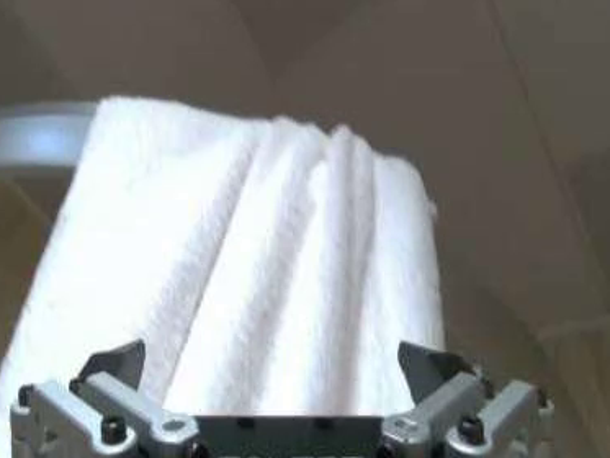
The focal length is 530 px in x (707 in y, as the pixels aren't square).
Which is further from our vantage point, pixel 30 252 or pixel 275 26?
pixel 30 252

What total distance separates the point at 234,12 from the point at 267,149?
0.393m

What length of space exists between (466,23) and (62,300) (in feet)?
1.861

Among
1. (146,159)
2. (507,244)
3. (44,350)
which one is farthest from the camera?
(507,244)

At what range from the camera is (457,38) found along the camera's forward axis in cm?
69.6

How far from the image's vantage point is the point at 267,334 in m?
0.280

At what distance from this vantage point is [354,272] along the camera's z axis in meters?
0.323

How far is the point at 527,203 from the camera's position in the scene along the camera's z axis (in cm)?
83.1

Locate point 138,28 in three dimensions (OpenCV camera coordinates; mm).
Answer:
(-239, -216, 733)

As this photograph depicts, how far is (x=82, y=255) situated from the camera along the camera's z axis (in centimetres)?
30.6

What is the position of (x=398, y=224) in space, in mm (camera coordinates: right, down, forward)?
(61, -2, 361)

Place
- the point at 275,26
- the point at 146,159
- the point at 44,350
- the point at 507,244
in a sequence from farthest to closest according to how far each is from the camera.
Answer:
the point at 507,244 → the point at 275,26 → the point at 146,159 → the point at 44,350

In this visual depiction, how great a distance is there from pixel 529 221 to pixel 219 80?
1.633 feet

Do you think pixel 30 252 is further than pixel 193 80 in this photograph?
Yes

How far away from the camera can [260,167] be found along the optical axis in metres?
0.350

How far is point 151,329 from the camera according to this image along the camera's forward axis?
0.874ft

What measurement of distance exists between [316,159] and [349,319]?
98 millimetres

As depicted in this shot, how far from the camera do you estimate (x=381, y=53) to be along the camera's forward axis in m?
0.718

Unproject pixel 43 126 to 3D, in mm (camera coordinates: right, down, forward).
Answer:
(-213, -62, 410)

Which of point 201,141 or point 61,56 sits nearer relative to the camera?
point 201,141

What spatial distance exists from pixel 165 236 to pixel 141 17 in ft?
1.629

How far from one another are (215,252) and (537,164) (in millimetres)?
623

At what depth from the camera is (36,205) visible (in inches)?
39.48
